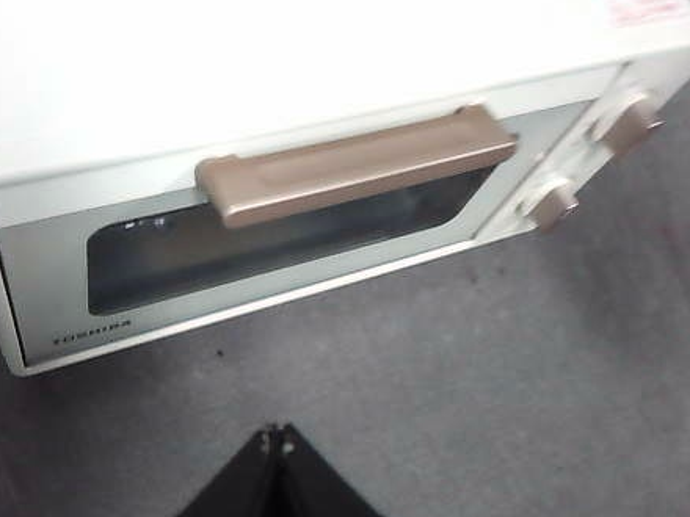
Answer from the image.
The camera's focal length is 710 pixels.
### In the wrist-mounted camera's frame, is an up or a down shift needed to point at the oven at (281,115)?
up

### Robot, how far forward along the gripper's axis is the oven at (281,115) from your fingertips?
roughly 16.7 cm

